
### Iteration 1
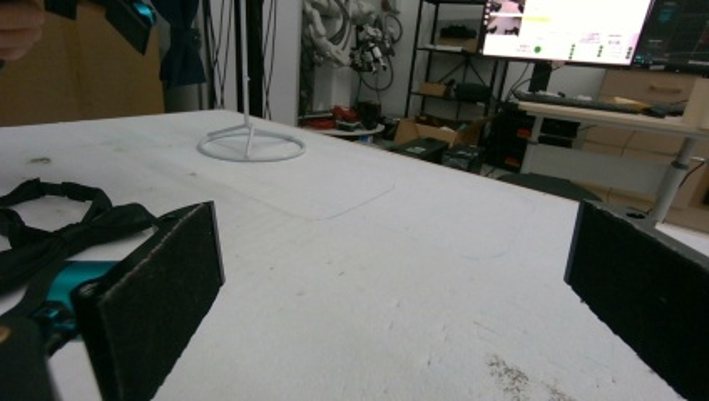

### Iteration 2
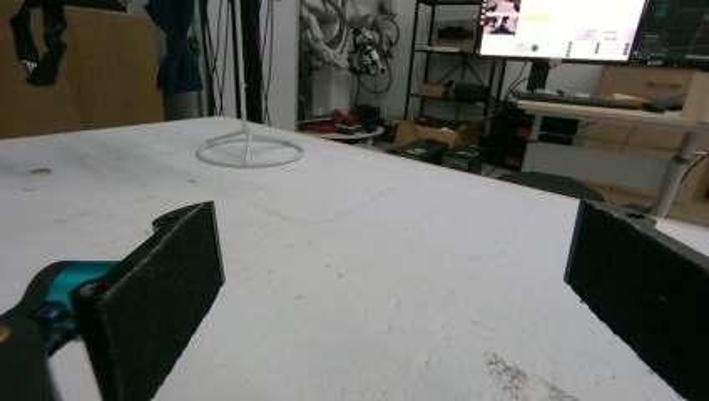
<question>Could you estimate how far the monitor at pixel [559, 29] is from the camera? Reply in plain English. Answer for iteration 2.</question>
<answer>About 1461 mm from the camera.</answer>
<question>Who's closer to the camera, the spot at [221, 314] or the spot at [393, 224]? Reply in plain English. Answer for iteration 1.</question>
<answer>The closer one is the spot at [221, 314].</answer>
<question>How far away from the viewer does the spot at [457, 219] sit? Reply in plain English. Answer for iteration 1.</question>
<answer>That's 323 mm.</answer>
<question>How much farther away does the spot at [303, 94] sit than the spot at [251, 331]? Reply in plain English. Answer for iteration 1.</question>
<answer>I'd say 2853 mm.</answer>
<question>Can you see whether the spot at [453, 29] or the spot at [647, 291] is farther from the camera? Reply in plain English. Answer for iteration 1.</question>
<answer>The spot at [453, 29] is further.</answer>
